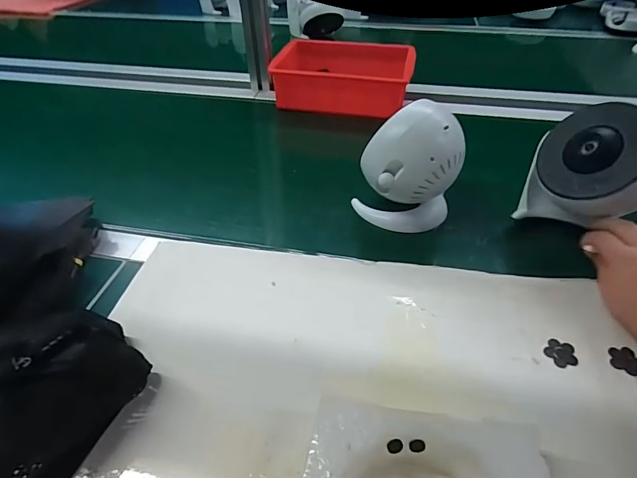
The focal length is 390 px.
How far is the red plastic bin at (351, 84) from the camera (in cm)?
73.5
